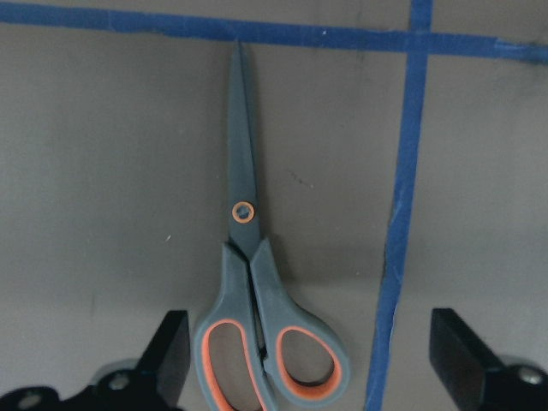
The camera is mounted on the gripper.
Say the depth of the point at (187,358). Approx. 0.15 m
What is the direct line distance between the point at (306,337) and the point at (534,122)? Approx. 0.16 m
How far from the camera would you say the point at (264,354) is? Approx. 0.21 m
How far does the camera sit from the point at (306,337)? Approx. 0.21 m
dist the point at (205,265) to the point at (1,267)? Approx. 0.11 m
